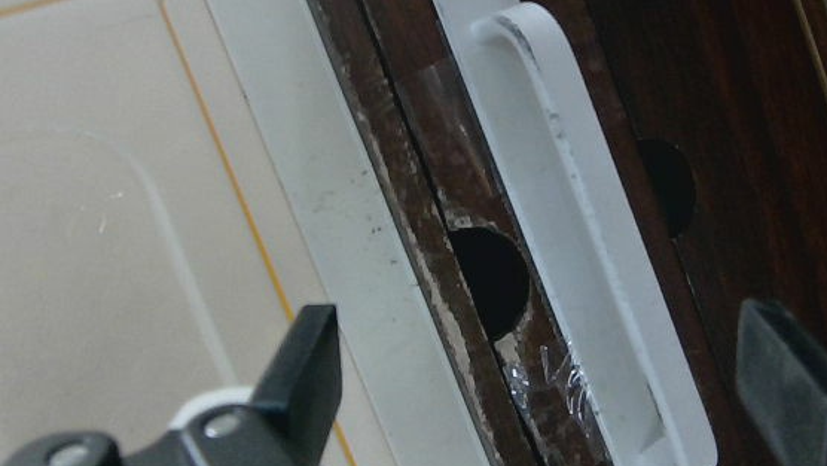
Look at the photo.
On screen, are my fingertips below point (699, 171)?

yes

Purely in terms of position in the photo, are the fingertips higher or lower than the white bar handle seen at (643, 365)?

higher

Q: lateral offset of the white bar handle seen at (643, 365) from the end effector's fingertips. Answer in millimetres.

34mm to the right

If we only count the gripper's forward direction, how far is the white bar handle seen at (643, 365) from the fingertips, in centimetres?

4.4cm

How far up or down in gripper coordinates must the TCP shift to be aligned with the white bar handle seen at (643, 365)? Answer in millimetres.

39mm down

